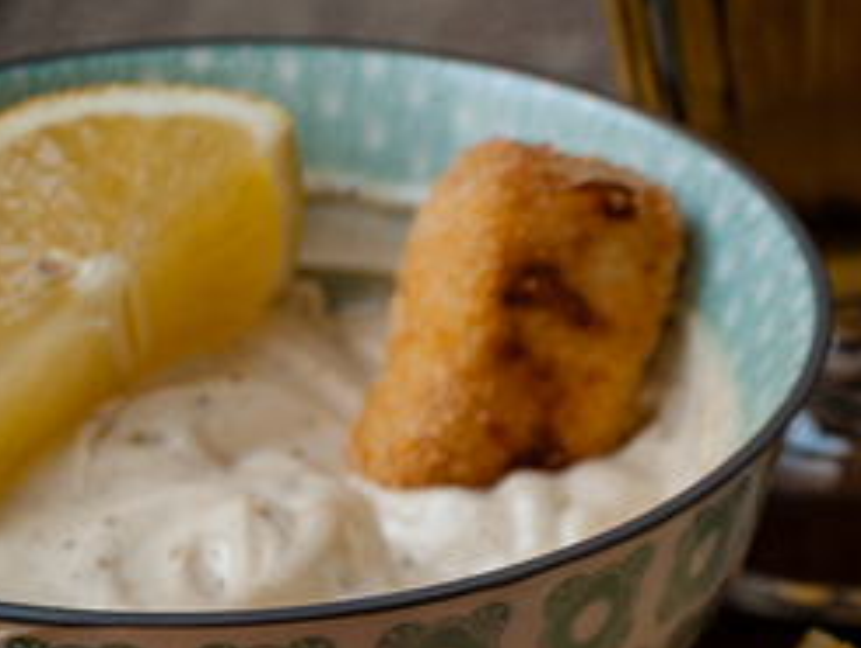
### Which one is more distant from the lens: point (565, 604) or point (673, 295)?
point (673, 295)

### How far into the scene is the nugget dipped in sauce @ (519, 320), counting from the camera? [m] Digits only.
0.393

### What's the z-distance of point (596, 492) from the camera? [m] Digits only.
0.386

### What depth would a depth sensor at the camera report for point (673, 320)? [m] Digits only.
0.404

